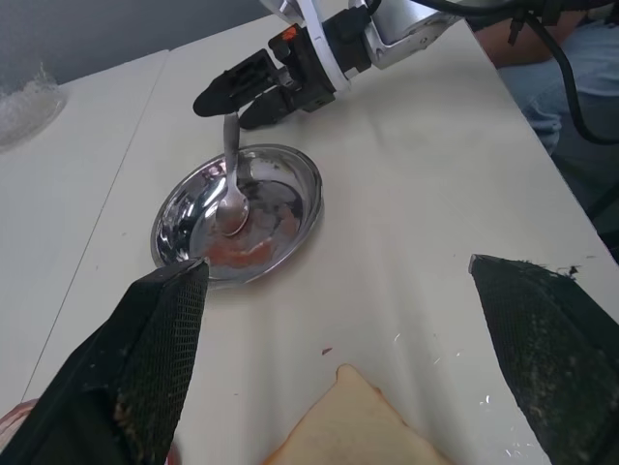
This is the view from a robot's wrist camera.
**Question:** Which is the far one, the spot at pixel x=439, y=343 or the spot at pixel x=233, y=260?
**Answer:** the spot at pixel x=233, y=260

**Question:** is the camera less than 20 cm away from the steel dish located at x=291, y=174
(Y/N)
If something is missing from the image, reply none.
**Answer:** N

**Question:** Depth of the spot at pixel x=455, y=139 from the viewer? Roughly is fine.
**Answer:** 30 cm

